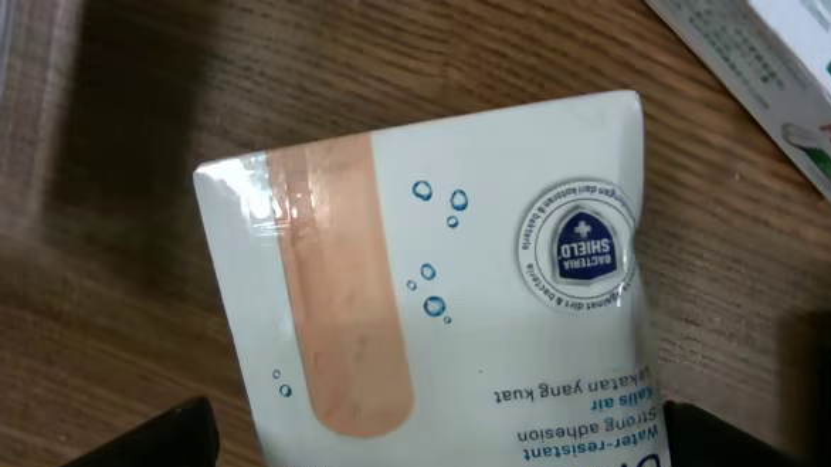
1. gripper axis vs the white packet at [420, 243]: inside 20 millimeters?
no
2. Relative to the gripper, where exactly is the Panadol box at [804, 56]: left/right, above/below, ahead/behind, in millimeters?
68 millimeters to the right, 69 millimeters up and 24 millimeters forward
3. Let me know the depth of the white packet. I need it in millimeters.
about 79 millimeters
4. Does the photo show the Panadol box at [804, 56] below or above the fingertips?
above
